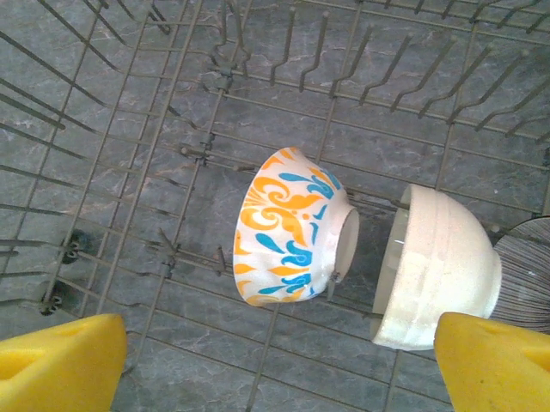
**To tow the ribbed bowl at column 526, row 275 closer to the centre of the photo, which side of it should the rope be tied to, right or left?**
Left

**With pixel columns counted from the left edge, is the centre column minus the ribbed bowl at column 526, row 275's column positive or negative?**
Negative

